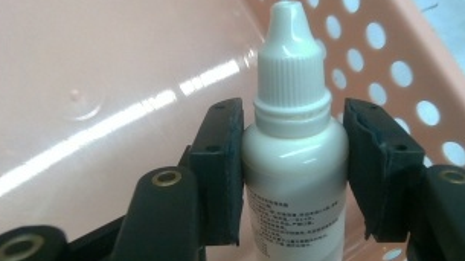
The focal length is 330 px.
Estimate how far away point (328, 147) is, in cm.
9.4
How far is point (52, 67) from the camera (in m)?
0.155
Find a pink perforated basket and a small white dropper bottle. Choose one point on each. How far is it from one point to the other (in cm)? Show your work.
Pink perforated basket: at (410, 86), depth ≈ 10.5 cm
Small white dropper bottle: at (293, 171), depth ≈ 9.2 cm
Offset in the image plane ≈ 4.6 cm
Depth offset = 10.5 − 9.2 = 1.3 cm
Total distance = √(offset in the image plane² + depth offset²) = √(4.6² + 1.3²) = 4.8 cm
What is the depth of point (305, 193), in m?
0.095
